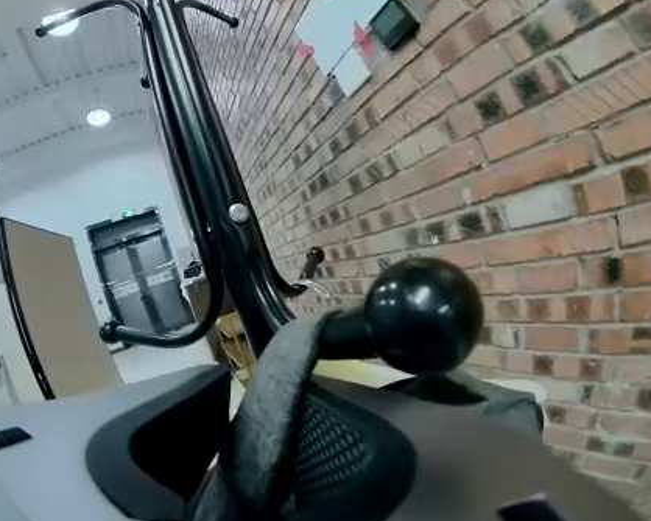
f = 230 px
Find the depth of the surface at (182, 101). Round it.
0.12 m.
Estimate, in the real 3D scene, the distance from the surface at (158, 327) to the surface at (394, 184). Round it.
5.43 m.
is the surface at (306, 97) further away than 0.36 m from cam
Yep.
closest to cam between the surface at (84, 380) and the surface at (394, 184)?
The surface at (394, 184).
